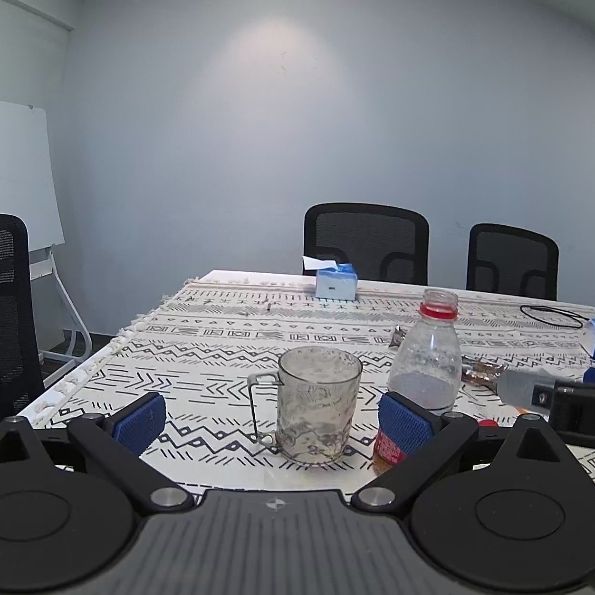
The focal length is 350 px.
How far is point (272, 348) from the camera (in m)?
0.579
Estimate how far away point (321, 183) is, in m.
1.743
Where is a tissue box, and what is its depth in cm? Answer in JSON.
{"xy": [335, 283], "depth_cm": 85.1}
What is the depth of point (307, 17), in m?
1.467
